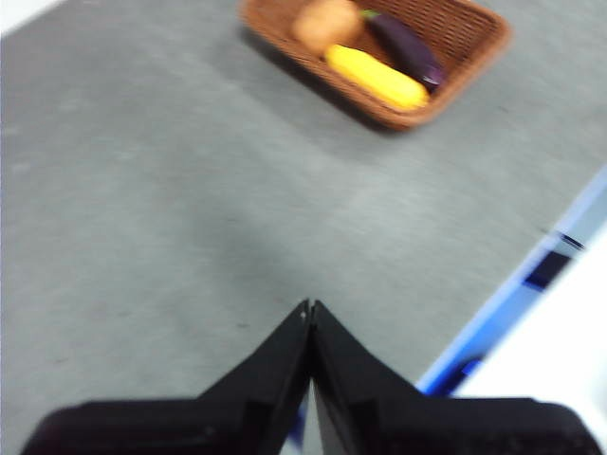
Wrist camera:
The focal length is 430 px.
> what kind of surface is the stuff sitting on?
a flat, plain grey surface
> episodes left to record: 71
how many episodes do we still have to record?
71 episodes
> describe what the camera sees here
A brown basket holding a yellow item, a dark purple one and a tan one sits on a grey surface, with a black gripper at the bottom and a blue and white object at the right.
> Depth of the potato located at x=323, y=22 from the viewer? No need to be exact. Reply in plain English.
In this image, the depth of the potato located at x=323, y=22 is roughly 56 centimetres.
